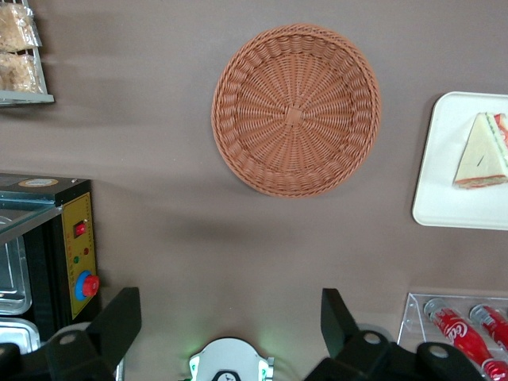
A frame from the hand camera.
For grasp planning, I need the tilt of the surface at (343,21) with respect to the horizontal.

0 deg

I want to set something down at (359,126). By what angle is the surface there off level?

59 deg

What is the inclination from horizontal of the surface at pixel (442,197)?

1 deg

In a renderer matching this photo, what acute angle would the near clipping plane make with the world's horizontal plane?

15 deg

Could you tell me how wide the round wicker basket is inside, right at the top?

27.4 centimeters

